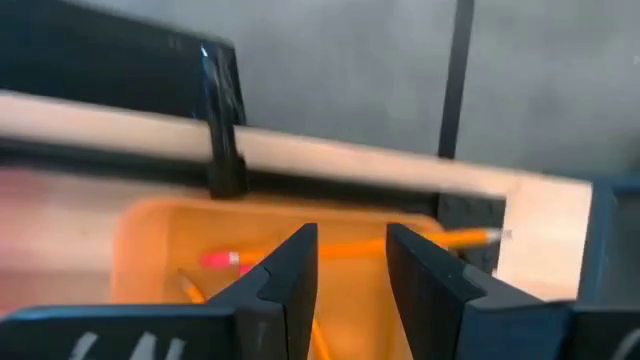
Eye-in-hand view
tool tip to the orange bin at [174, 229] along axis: 11 centimeters
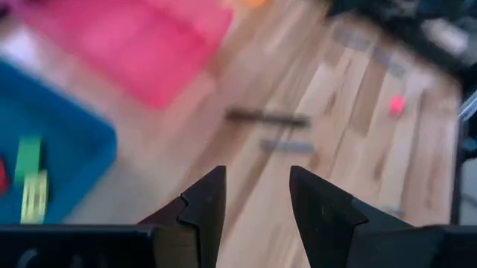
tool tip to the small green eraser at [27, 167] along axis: 13 centimeters
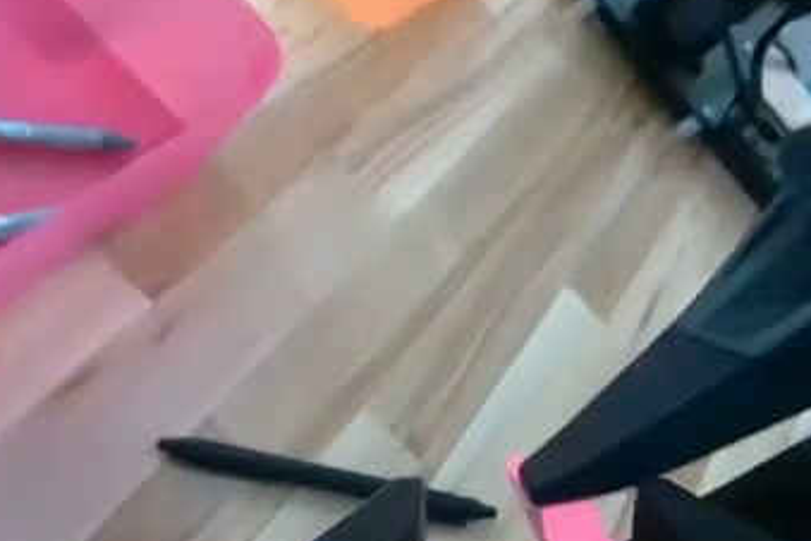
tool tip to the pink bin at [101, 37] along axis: 25 centimeters
